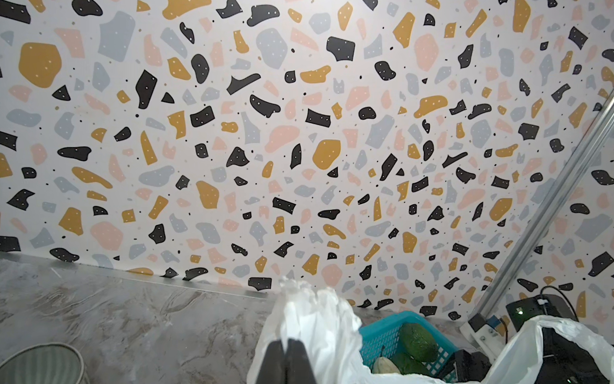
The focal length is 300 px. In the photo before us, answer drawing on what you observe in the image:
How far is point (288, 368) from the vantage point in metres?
0.082

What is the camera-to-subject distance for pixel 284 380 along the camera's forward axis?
79 millimetres

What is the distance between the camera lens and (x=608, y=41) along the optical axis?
2.289ft

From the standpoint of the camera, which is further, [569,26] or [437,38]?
[569,26]

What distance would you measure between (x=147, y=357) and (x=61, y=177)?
0.329m

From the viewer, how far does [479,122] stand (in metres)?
0.699

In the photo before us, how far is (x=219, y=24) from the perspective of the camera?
49.1cm

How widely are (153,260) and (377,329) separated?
0.466 m

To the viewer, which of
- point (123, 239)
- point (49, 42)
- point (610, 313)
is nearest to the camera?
point (49, 42)

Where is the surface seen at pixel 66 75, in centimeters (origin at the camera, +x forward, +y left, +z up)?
(45.8, 38.3, 17.3)

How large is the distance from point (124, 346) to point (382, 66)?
0.639 meters

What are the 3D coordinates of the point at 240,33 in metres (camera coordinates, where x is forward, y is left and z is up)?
(0.504, 0.115, 0.250)

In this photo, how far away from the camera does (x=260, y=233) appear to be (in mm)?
666

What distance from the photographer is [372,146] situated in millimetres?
655

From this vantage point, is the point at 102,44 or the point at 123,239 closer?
the point at 102,44

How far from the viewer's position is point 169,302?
56.5cm

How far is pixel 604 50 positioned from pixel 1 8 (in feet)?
3.699

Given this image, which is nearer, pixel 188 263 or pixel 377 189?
pixel 188 263

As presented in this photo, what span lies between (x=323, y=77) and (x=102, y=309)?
547 millimetres

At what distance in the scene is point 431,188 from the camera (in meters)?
0.736

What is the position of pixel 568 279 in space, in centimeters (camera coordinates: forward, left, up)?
(77.7, -63.4, -19.8)

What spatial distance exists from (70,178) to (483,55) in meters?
0.826

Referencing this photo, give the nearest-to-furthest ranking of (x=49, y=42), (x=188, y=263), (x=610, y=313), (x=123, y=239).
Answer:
(x=49, y=42), (x=123, y=239), (x=188, y=263), (x=610, y=313)
